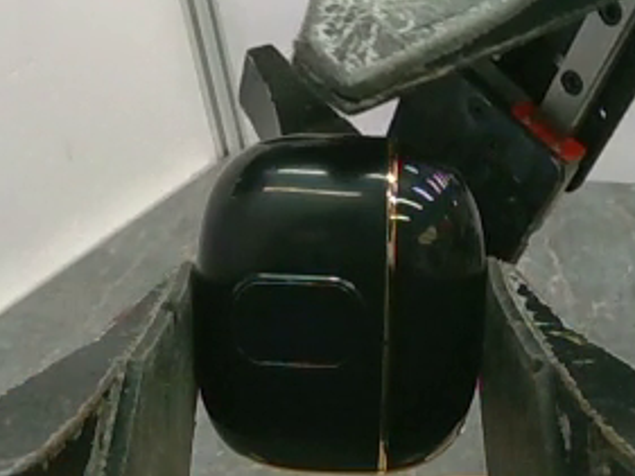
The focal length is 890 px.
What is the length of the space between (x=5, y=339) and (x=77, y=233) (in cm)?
17.0

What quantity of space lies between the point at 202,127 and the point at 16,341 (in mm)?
373

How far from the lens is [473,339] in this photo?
13.3cm

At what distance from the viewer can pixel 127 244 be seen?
840mm

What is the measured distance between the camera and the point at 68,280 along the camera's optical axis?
0.794 meters

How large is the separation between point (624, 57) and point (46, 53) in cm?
71.1

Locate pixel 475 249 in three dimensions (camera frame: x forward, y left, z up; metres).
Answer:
(0.133, -0.024, -0.002)

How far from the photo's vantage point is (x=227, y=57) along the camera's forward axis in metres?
0.987

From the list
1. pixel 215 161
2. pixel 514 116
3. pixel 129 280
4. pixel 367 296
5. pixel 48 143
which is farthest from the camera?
pixel 215 161

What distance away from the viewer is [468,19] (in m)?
0.125

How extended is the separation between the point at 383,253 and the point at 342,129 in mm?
122

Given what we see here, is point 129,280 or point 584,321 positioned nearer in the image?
point 584,321

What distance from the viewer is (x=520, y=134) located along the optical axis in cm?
20.5

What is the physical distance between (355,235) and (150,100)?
842 mm

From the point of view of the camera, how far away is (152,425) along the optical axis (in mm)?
102

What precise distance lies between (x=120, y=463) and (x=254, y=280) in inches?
1.69

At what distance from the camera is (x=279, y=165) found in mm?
132

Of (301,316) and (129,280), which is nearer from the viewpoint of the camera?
(301,316)

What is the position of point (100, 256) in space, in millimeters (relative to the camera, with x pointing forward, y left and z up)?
(825, 198, -15)

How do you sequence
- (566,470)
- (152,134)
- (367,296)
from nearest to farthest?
(566,470) → (367,296) → (152,134)

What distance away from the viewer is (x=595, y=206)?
74.1cm

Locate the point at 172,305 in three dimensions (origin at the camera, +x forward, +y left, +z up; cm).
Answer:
(12.8, 2.0, -0.9)

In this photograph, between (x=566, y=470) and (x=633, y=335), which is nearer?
(x=566, y=470)
